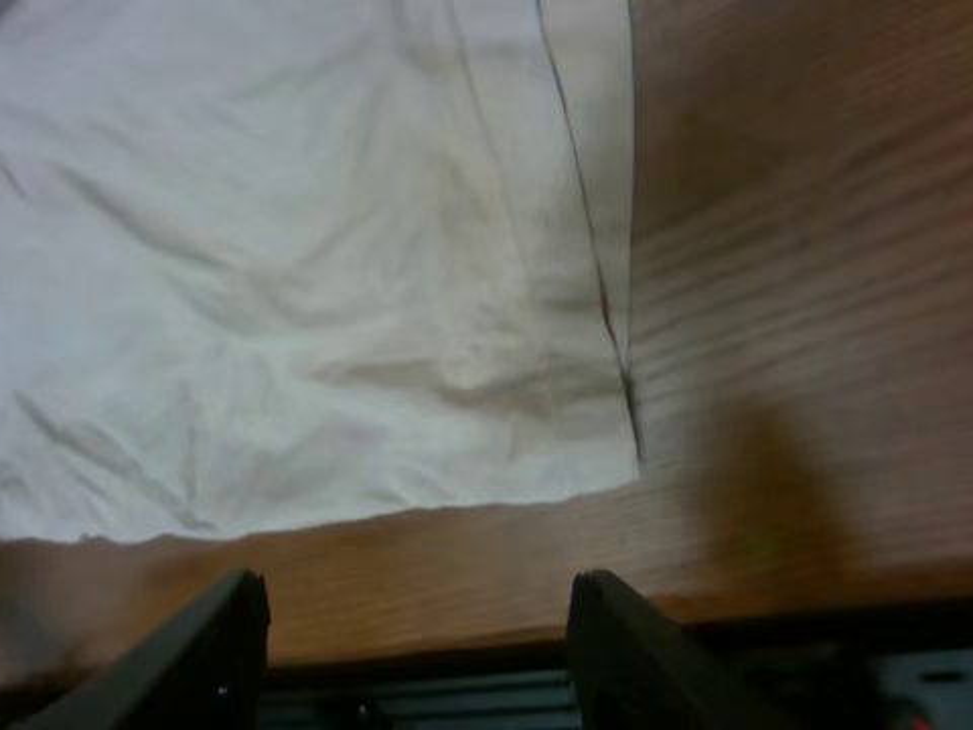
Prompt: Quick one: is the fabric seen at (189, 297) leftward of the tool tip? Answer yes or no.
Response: yes

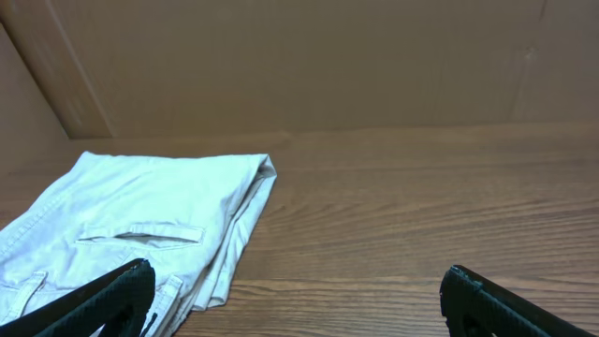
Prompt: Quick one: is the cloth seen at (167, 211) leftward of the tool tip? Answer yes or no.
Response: yes

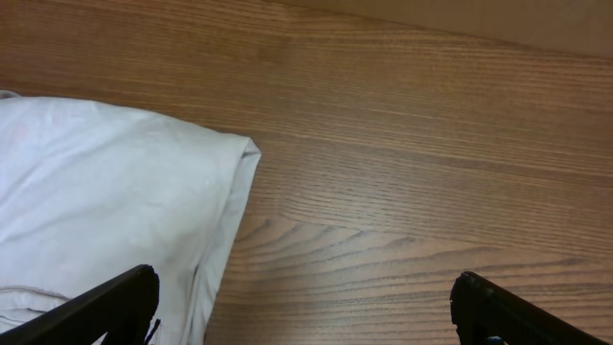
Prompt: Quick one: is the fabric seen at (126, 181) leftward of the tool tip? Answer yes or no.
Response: yes

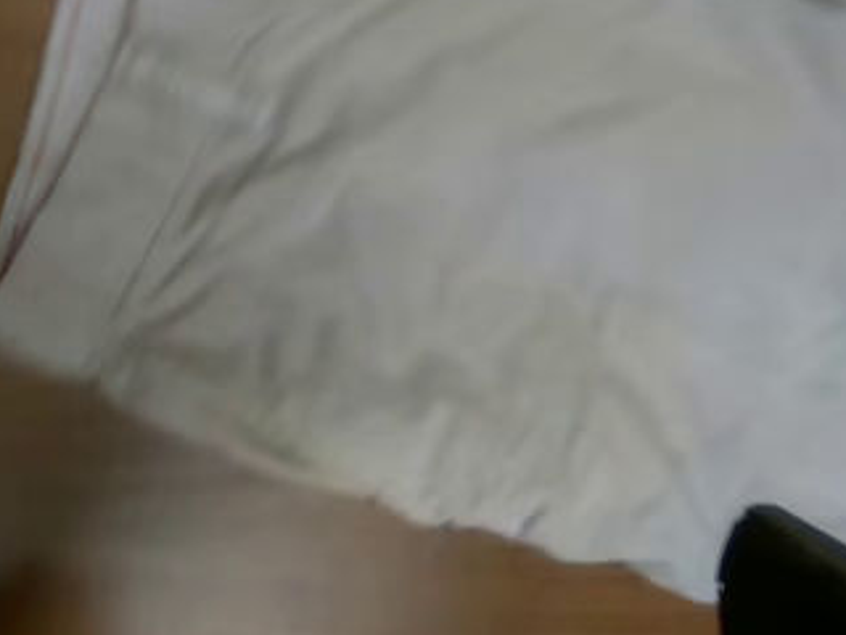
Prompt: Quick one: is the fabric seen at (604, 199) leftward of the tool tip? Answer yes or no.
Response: no

